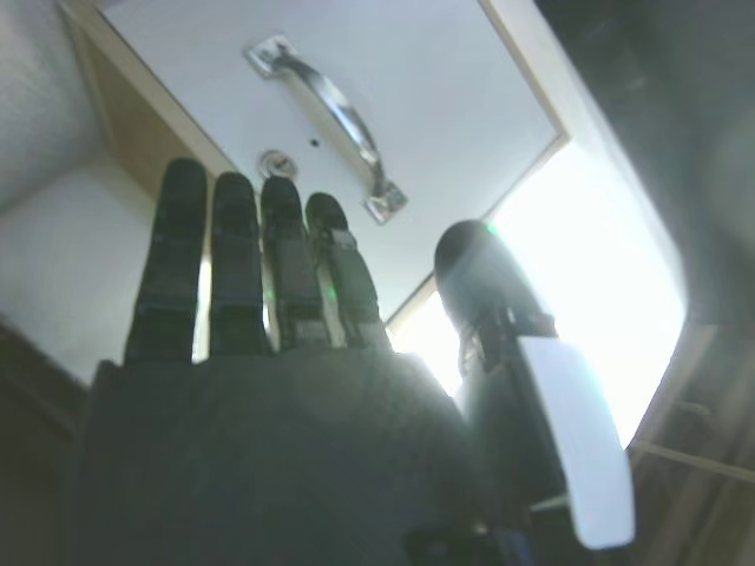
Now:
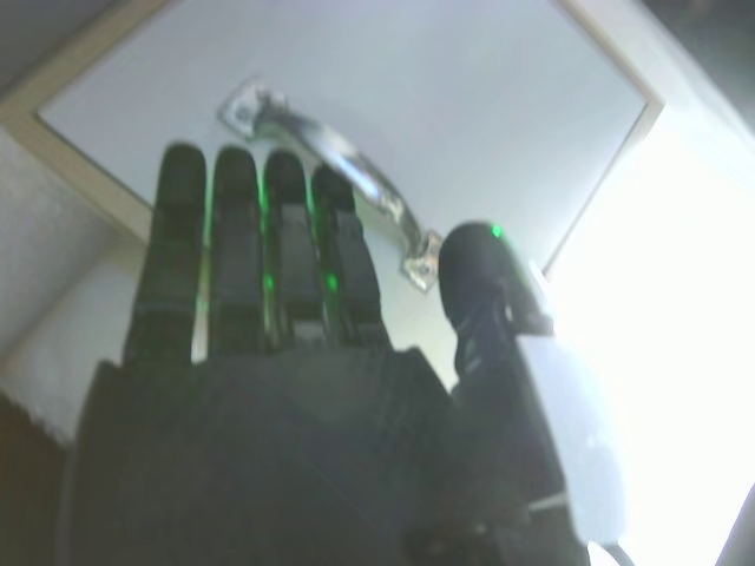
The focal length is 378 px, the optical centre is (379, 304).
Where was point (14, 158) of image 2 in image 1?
[56, 41]
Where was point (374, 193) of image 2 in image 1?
[357, 140]
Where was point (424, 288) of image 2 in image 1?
[381, 221]
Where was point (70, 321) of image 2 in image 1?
[34, 217]
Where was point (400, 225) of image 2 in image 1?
[371, 169]
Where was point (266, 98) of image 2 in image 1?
[284, 48]
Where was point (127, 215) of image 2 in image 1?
[161, 106]
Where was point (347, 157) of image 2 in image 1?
[340, 107]
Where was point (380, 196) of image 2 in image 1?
[361, 144]
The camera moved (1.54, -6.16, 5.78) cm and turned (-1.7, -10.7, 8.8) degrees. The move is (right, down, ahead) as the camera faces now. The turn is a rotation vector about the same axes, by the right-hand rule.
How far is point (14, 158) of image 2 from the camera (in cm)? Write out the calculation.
In image 1: (56, 41)
Lens distortion: too large to triangulate
Estimated depth: about 18.6 cm
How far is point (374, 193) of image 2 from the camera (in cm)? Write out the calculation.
In image 1: (357, 140)
Lens distortion: small
With the camera's turn undone = (357, 140) rotated by (1.7, 10.7, -8.8) degrees = (402, 126)
Shift in y = 126 - 193 = -67 px
Pixels from centre = 126 - 304 = -178 px
Depth = (focal length * move down - pixels from centre * move ahead) / shift = (378 * (-6.16) - (-178) * 5.78) / (-67) = (-2328.48 - (-1028.84)) / (-67) = -1299.64 / (-67) = 19.4 cm
